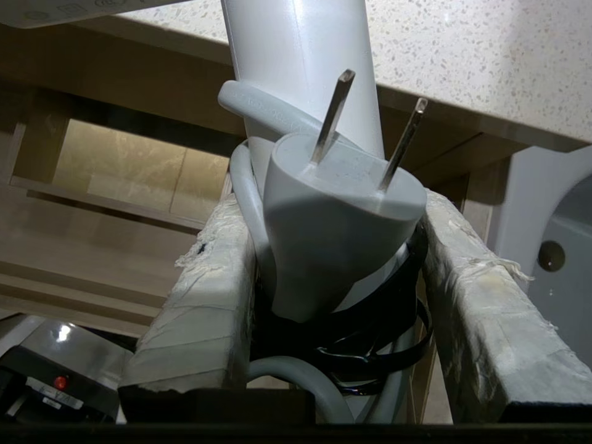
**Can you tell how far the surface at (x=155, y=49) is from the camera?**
about 43.1 cm

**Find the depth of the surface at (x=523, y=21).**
about 37.5 cm

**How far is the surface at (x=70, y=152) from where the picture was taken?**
about 91.2 cm

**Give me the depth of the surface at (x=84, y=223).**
about 87.4 cm

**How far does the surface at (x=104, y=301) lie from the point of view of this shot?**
about 76.6 cm

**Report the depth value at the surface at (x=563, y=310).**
about 96.8 cm

